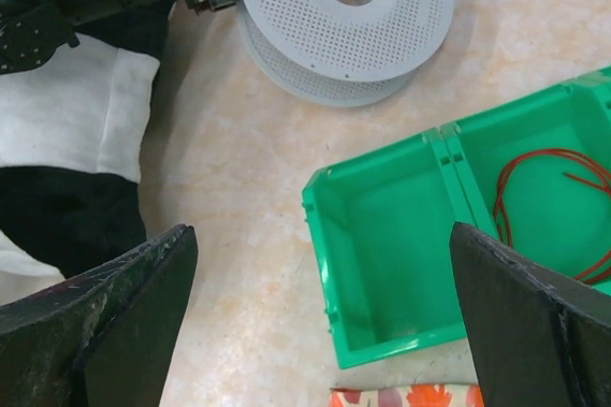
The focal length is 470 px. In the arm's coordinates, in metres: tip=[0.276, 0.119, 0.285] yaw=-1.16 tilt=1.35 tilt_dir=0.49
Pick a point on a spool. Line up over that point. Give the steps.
Spool: at (346, 9)
Spot straight below the gripper: (433, 334)
Gap right in the image ≈ -0.038 m
Gap up in the image ≈ 0.262 m
Image right, in the arm's axes = (cos(yaw), sin(yaw)) = (cos(-1.16), sin(-1.16)) = (0.399, -0.917)
Image up, in the arm's axes = (-sin(yaw), cos(yaw)) = (0.917, 0.399)
Move = gap right * image right + gap up * image up = -0.038 * (0.399, -0.917) + 0.262 * (0.917, 0.399) = (0.225, 0.139) m
Goal = tip + move = (0.276, 0.119) + (0.225, 0.139) = (0.501, 0.258) m
Length of the move = sqrt(0.225^2 + 0.139^2) = 0.264 m
Lined up already (within 0.02 m)? 0.264 >= 0.02, so no
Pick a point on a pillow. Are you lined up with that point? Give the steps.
Pillow: at (11, 147)
Spot straight below the gripper: (433, 334)
Gap right in the image ≈ -0.332 m
Gap up in the image ≈ 0.147 m
Image right, in the arm's axes = (cos(yaw), sin(yaw)) = (cos(-1.16), sin(-1.16)) = (0.399, -0.917)
Image up, in the arm's axes = (-sin(yaw), cos(yaw)) = (0.917, 0.399)
Move = gap right * image right + gap up * image up = -0.332 * (0.399, -0.917) + 0.147 * (0.917, 0.399) = (0.002, 0.363) m
Goal = tip + move = (0.276, 0.119) + (0.002, 0.363) = (0.278, 0.482) m
Length of the move = sqrt(0.002^2 + 0.363^2) = 0.363 m
Lined up (within 0.02 m)? 0.363 >= 0.02, so no
